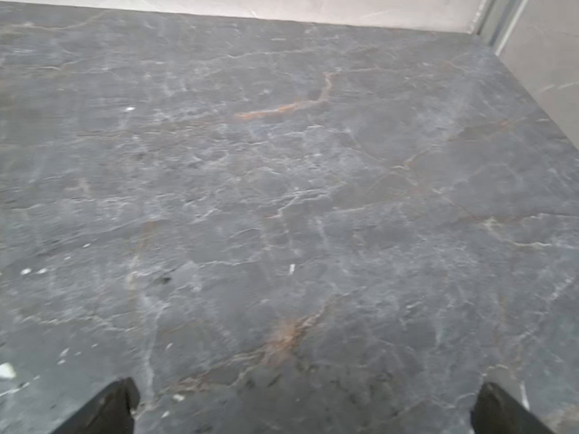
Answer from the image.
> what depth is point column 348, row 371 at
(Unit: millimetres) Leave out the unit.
167
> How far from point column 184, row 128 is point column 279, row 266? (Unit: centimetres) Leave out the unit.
12.8
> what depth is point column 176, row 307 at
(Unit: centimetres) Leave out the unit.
17.9
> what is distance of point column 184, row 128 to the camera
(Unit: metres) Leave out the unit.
0.257
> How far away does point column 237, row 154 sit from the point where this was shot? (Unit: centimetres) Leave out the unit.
24.7
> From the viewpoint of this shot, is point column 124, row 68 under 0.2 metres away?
No
